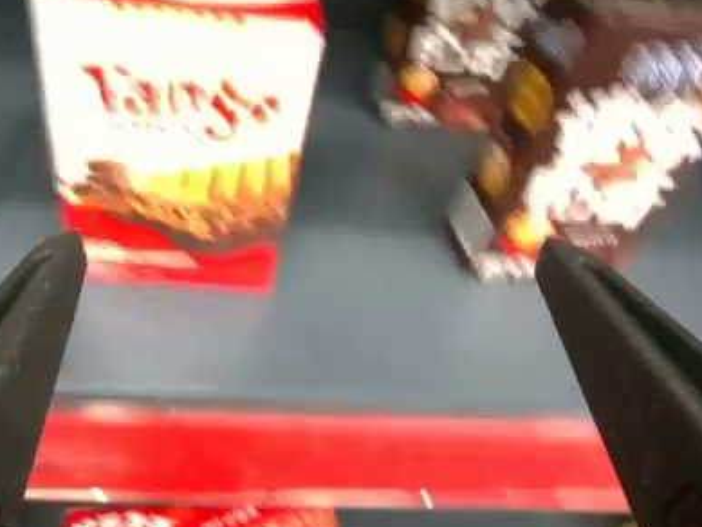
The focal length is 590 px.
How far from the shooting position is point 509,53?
1.523 ft

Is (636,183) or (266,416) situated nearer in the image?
(266,416)

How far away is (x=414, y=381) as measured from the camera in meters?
0.29

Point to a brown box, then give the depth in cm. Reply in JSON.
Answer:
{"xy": [601, 118], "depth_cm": 28.7}

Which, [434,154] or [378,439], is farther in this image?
[434,154]

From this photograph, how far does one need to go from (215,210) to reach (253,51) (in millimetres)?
79

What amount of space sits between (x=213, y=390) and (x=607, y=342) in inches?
7.49

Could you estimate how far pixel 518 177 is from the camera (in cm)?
30.8

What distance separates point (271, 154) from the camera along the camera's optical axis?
258 millimetres

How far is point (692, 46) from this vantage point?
0.27 meters

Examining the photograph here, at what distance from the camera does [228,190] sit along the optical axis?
0.870 ft

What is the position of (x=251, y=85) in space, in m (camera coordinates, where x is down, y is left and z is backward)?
(-0.071, 0.040, -0.232)

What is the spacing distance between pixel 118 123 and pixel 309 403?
0.15m

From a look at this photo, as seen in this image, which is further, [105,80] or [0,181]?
[0,181]

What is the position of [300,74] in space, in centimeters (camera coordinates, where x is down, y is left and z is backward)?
(-7.5, 2.1, -23.5)

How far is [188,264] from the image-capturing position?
291 millimetres

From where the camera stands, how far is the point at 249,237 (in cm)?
28.9

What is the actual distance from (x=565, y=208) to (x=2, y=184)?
311mm
